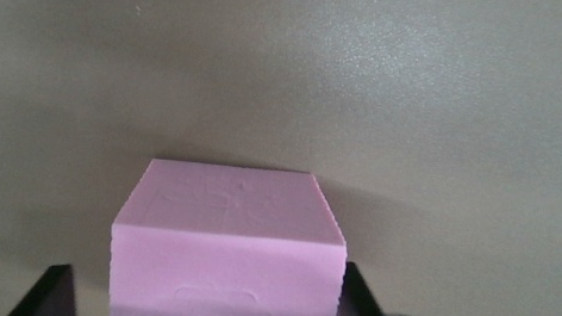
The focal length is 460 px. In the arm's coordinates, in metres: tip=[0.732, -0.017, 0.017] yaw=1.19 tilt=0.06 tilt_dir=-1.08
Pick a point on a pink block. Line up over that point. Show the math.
Pink block: pixel (229, 255)
Spot straight below the gripper: (203, 273)
Error right in the image ≈ 0.011 m
Error up in the image ≈ 0.027 m
Image right, in the arm's axes = (cos(yaw), sin(yaw)) = (cos(1.19), sin(1.19)) = (0.372, 0.928)
Image up, in the arm's axes = (-sin(yaw), cos(yaw)) = (-0.928, 0.372)
Move = error right × image right + error up × image up = 0.011 × (0.372, 0.928) + 0.027 × (-0.928, 0.372) = (-0.021, 0.020) m
Goal = tip + move = (0.732, -0.017) + (-0.021, 0.020) = (0.711, 0.003) m
Length of the move = √((-0.021)² + 0.020²) = 0.029 m
Lined up to begin with (within 0.02 m)? 0.029 ≥ 0.02, so no
